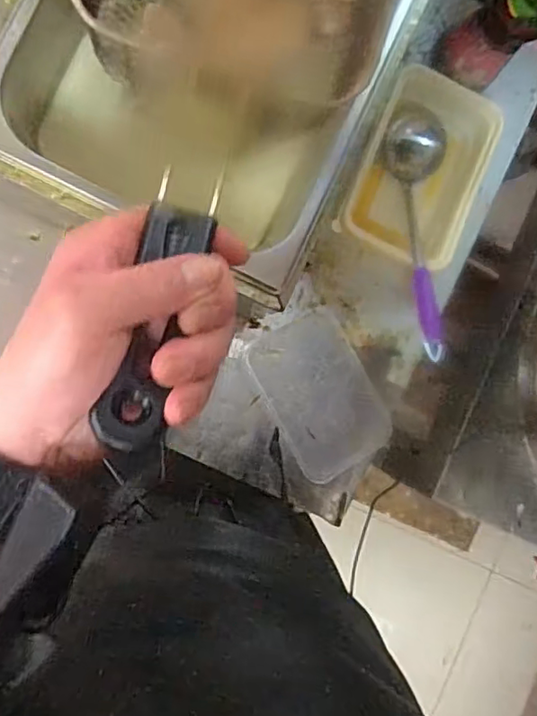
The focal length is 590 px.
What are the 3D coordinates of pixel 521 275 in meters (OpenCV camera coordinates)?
(0.296, -0.097, 0.691)

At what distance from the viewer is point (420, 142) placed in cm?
61.1

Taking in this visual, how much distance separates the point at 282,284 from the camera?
0.46 metres

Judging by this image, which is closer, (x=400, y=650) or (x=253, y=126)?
(x=253, y=126)

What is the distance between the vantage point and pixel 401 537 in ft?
4.85

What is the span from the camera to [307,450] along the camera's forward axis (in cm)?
61.9

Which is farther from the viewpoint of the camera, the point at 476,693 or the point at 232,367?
the point at 476,693

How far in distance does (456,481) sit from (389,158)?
1.208 feet

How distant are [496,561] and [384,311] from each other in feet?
4.05

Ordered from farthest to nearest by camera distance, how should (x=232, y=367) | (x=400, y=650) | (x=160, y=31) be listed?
(x=400, y=650), (x=232, y=367), (x=160, y=31)

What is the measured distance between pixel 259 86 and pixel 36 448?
324 millimetres

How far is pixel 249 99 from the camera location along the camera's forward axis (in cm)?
44.9

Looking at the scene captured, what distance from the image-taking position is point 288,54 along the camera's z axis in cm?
43.7

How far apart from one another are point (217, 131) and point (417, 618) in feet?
4.62

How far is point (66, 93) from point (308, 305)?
12.06 inches

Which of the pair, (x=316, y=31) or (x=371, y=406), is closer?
(x=316, y=31)

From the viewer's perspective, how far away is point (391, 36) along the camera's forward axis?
1.574ft

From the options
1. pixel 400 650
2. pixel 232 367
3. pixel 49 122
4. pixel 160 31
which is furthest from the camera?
pixel 400 650

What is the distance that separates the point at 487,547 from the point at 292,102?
1.45 meters

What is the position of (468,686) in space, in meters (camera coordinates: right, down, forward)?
(0.522, 0.859, 1.575)

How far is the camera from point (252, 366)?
61.4 cm

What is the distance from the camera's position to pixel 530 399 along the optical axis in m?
0.68

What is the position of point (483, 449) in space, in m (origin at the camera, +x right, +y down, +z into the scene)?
(0.246, 0.105, 0.681)
